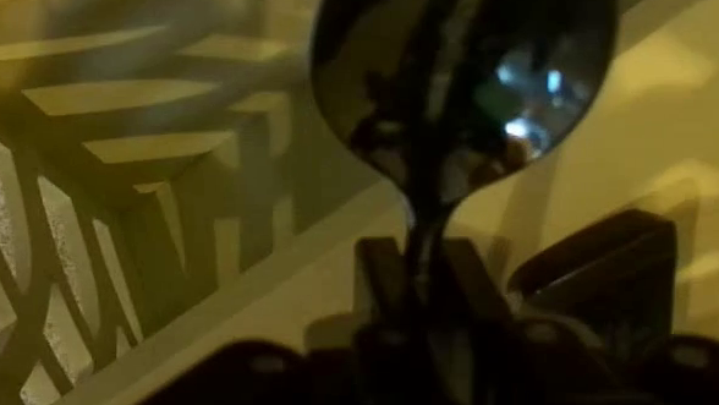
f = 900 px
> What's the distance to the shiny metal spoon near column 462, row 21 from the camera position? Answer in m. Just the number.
0.132
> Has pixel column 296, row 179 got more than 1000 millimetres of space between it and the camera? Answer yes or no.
no
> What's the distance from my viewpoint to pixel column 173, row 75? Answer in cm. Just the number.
60.1
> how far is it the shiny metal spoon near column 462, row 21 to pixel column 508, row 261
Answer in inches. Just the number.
7.0
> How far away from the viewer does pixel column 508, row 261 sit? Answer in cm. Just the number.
30.1
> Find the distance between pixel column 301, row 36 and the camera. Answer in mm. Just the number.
628
